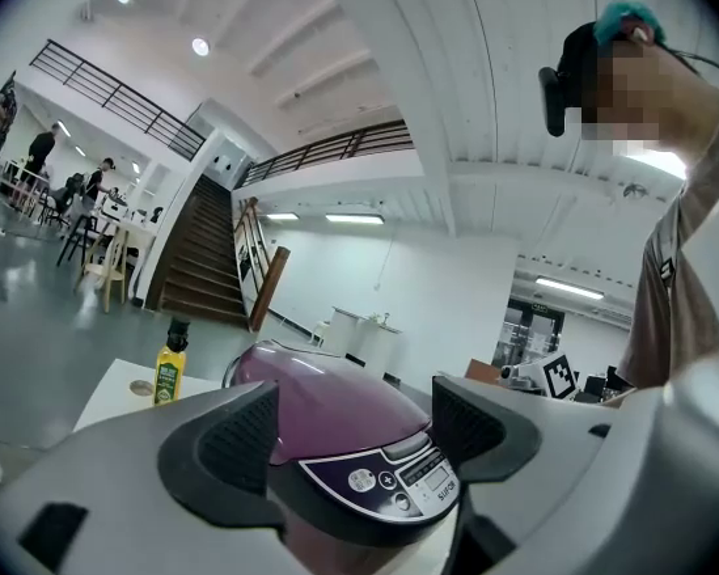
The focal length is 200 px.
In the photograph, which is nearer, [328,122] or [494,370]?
[494,370]

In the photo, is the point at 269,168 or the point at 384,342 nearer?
the point at 384,342

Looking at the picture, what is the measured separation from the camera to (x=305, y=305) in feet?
12.91

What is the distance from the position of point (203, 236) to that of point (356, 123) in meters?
5.29

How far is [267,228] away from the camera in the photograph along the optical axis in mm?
5474

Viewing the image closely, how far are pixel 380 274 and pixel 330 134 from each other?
18.202 feet

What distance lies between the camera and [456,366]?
2429mm

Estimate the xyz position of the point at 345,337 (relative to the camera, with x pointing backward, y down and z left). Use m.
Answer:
(-2.843, 0.730, 0.209)

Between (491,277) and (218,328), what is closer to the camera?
(218,328)

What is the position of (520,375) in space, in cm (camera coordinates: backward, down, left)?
(-22.2, 12.4, -22.6)

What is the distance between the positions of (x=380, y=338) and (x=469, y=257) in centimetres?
176.0

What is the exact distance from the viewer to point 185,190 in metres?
1.54

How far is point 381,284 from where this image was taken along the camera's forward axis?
10.712ft

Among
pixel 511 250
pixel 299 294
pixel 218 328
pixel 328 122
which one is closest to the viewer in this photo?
pixel 218 328

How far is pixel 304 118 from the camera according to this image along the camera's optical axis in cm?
540.4

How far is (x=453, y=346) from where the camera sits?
251.3 cm

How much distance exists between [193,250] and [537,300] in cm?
671.2

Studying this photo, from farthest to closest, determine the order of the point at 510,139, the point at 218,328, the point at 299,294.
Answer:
the point at 299,294, the point at 218,328, the point at 510,139

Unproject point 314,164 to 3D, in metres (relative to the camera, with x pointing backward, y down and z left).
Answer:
(-3.357, -2.353, 0.843)

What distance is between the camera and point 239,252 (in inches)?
150.23

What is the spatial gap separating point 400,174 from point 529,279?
3258mm

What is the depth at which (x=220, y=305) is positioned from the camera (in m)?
2.41

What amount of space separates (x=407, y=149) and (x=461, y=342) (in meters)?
2.57
